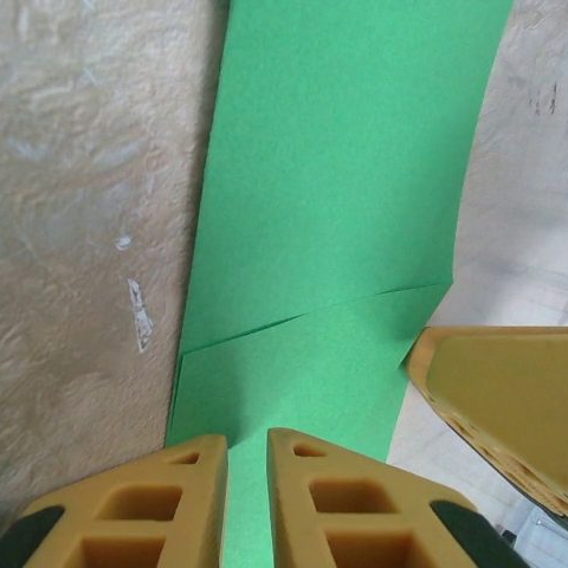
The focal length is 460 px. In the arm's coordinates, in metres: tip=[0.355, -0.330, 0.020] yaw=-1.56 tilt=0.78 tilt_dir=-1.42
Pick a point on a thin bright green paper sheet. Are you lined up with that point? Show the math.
Thin bright green paper sheet: pixel (349, 101)
Spot straight below the gripper: (232, 443)
Error right in the picture: about 0.029 m
Error up in the picture: about 0.067 m
Picture right, in the arm's axes = (cos(yaw), sin(yaw)) = (cos(-1.56), sin(-1.56)) = (0.011, -1.000)
Picture up, in the arm's axes = (-sin(yaw), cos(yaw)) = (1.000, 0.011)
Move = error right * picture right + error up * picture up = 0.029 * (0.011, -1.000) + 0.067 * (1.000, 0.011) = (0.067, -0.028) m
Goal = tip + move = (0.355, -0.330) + (0.067, -0.028) = (0.422, -0.358) m
Distance to move = sqrt(0.067^2 + (-0.028)^2) = 0.073 m
Lined up (within 0.02 m)? 0.073 >= 0.02, so no
